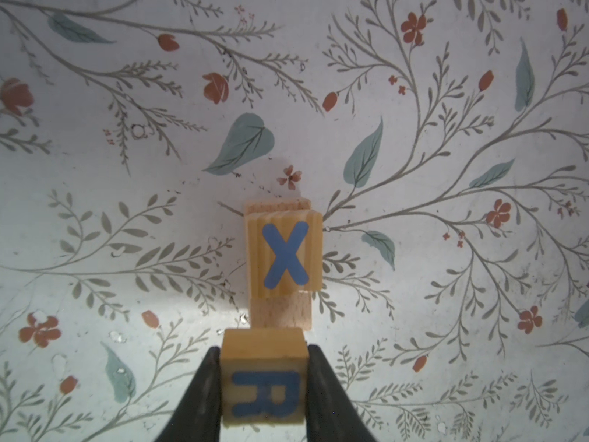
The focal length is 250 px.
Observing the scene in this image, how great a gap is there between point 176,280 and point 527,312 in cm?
21.6

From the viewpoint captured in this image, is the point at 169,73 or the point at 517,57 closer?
the point at 169,73

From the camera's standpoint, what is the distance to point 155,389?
0.121 metres

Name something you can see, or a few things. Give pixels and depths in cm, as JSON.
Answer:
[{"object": "tower", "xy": [284, 285], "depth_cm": 9.7}, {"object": "plain block", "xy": [282, 313], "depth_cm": 11.5}]

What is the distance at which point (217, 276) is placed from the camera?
11.9 cm

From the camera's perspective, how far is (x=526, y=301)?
0.176m

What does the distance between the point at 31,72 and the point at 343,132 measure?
0.433 ft

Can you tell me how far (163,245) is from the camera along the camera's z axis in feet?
0.360

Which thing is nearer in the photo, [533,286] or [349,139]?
[349,139]

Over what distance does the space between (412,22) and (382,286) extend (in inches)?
4.88

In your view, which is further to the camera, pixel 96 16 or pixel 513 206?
pixel 513 206

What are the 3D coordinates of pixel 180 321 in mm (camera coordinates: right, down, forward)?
(-57, 46, 118)

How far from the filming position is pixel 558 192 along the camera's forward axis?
16.5 cm

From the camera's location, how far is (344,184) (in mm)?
128

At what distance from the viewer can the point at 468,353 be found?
0.563 feet

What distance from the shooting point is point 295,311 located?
0.117 meters

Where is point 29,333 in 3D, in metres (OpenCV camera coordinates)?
(-0.121, 0.049, 0.100)

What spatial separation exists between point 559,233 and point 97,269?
0.259 m
